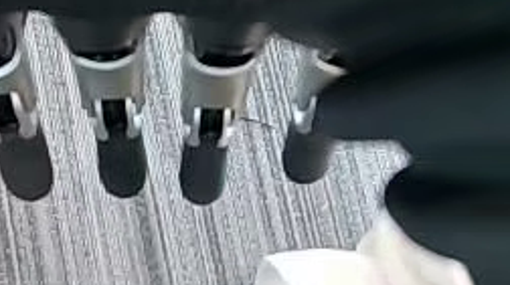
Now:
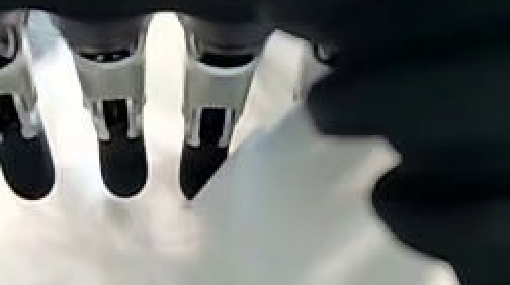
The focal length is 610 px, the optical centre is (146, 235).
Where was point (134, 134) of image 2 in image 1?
on the gripper
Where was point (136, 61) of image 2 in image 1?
on the gripper
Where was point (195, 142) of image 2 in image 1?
on the gripper
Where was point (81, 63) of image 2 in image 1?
on the gripper
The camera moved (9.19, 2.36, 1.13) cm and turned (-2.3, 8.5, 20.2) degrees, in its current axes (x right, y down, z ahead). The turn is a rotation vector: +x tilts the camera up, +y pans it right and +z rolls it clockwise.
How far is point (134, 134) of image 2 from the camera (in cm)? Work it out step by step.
Match in image 1: it moves with the camera, so can't triangulate
Depth by eye ≈ 16.3 cm
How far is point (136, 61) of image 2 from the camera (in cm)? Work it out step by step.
Match in image 1: it moves with the camera, so can't triangulate
Depth by eye ≈ 13.9 cm
